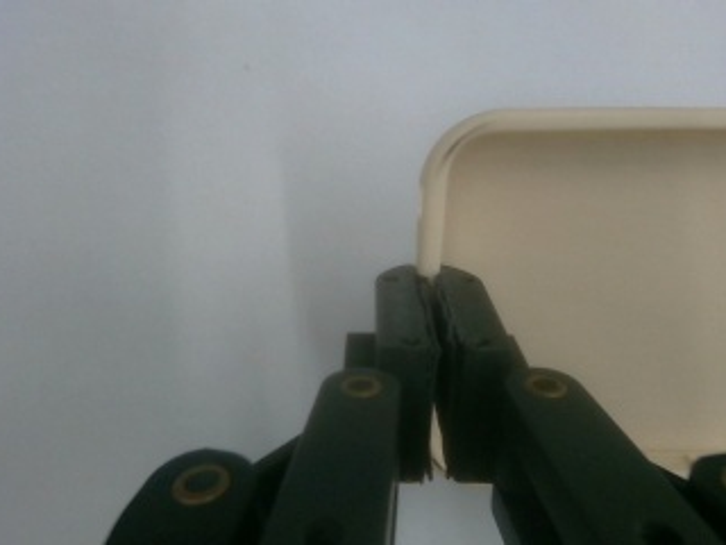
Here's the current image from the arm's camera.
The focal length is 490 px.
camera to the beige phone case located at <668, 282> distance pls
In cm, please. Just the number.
9
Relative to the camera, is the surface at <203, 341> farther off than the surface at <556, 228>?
Yes.
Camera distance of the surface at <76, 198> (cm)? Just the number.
15
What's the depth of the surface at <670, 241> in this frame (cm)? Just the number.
9
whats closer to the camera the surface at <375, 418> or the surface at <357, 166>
surface at <375, 418>
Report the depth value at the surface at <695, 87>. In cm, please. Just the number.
21
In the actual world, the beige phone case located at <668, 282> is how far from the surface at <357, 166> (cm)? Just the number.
11
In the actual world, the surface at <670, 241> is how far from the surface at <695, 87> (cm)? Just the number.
16
